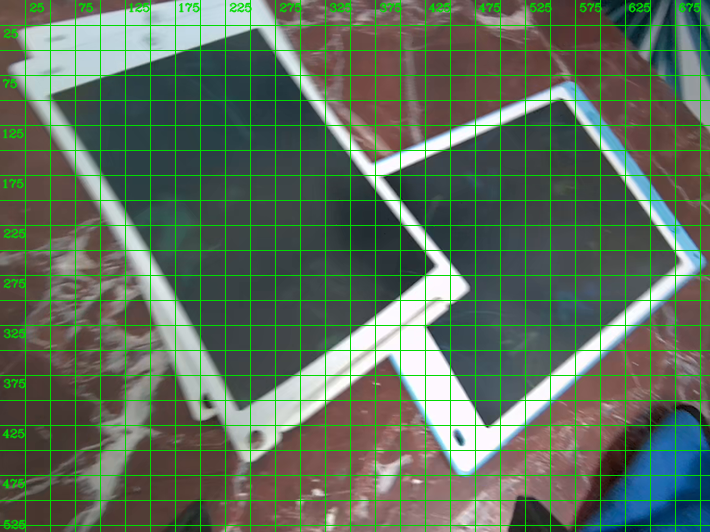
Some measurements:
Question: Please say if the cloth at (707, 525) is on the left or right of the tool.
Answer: right

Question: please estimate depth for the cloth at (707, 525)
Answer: ~0.216 meters

